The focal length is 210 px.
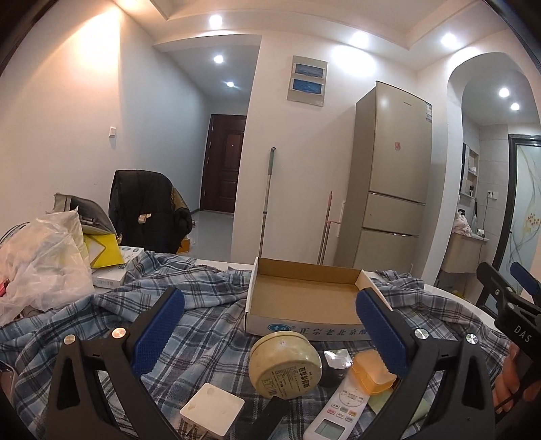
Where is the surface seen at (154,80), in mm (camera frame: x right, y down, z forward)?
(-1375, -1750, 1710)

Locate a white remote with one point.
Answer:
[341, 411]

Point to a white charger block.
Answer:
(212, 414)

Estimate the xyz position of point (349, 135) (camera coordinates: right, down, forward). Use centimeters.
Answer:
(69.4, -81.3, 159.3)

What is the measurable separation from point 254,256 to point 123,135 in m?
1.807

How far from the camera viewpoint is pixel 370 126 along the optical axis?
1.215 metres

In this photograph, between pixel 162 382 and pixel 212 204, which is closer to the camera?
pixel 162 382

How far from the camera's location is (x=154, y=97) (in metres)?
1.859

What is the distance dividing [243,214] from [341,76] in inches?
62.27

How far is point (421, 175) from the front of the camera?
117.5 centimetres

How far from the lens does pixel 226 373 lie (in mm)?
193

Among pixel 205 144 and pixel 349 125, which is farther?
pixel 205 144

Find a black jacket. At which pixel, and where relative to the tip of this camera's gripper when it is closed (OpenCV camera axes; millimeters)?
[145,213], offset (-866, -137, 1127)

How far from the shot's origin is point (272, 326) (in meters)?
0.256

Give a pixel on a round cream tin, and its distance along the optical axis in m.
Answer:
(285, 364), 0.153 m

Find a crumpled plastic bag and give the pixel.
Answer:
(37, 263)

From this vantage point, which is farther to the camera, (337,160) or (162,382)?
(337,160)

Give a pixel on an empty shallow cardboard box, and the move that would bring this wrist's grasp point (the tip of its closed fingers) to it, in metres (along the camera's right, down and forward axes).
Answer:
[304, 298], offset (0.064, 0.096, 0.242)

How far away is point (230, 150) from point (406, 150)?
3.625 meters

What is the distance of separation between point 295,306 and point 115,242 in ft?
1.410

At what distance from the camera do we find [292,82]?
1.493m

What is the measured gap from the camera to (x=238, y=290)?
1.220ft

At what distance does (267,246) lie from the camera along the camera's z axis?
182.0 cm
